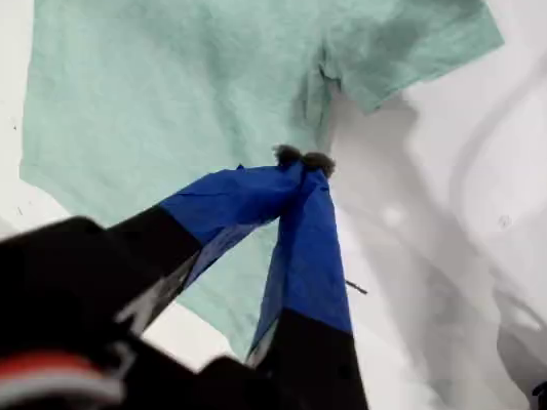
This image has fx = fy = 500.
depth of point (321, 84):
296 mm
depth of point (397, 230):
296 mm
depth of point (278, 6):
297 mm
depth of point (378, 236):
303 mm
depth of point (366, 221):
304 mm
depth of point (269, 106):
316 mm
